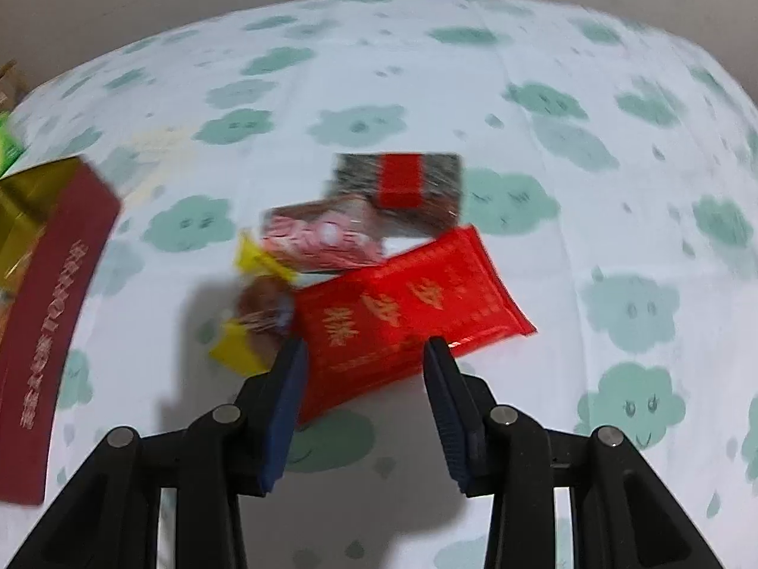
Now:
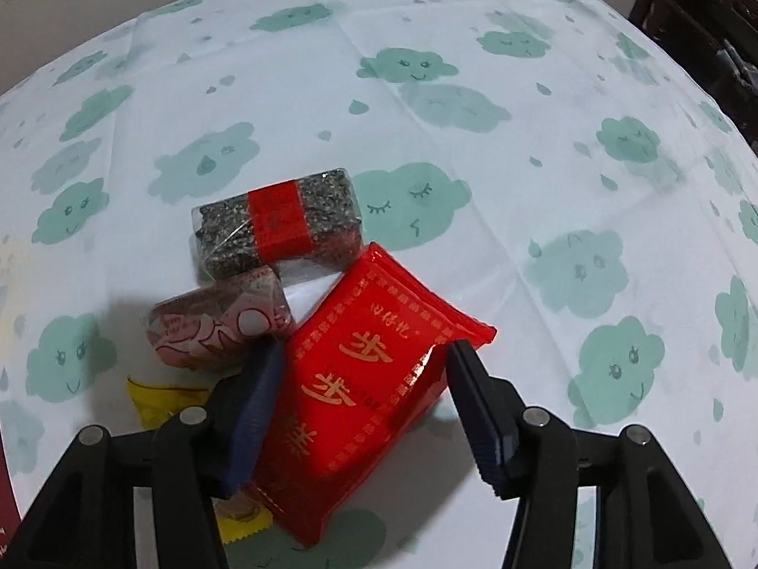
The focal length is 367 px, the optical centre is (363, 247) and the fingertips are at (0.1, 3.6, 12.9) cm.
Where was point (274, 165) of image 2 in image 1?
[412, 142]
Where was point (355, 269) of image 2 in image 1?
[448, 235]
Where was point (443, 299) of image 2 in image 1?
[502, 284]
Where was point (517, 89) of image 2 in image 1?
[634, 146]
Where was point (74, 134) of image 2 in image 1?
[254, 73]
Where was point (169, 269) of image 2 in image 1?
[303, 187]
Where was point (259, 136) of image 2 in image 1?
[408, 118]
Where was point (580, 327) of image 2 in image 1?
[612, 354]
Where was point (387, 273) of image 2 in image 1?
[470, 247]
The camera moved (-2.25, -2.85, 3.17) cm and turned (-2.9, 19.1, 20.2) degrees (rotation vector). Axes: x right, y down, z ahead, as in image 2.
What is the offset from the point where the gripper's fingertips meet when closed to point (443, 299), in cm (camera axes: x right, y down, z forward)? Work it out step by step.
Match in image 1: (502, 284)
Lens distortion: small
With the camera's turn undone = (502, 284) rotated by (2.9, -19.1, -20.2) degrees = (376, 237)
Shift in x = 376 - 443 = -67 px
Pixels from centre = 376 - 363 = 13 px
Depth = (focal length * move right - pixels from centre * move ahead) / shift = (367 * (-2.25) - 13 * 3.17) / (-67) = (-825.75 - 41.21) / (-67) = -866.96 / (-67) = 12.9 cm
Right of the camera = (x - centre x) * depth / focal length = (443 - 363) * 12.9 / 367 = 2.8 cm
Down from the camera = (y - centre y) * depth / focal length = (299 - 247) * 12.9 / 367 = 1.8 cm
From the fingertips = (right, down, depth) - fingertips = (2.8, 1.8, 12.9) - (0.1, 3.6, 12.9) = (2.7, -1.8, 0.0) cm
Would the fingertips close on that exact spot? maybe
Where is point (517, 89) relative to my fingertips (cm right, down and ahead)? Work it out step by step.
Match in image 1: (634, 146)
Lens distortion: too large to triangulate
Estimated depth ≈ 21.9 cm
Right of the camera ≈ 10.6 cm
Down from the camera ≈ -10.9 cm
From the fingertips = (right, down, depth) - fingertips = (10.6, -10.9, 21.9) - (0.1, 3.6, 12.9) = (10.5, -14.5, 9.0) cm
Would the fingertips close on that exact spot? no
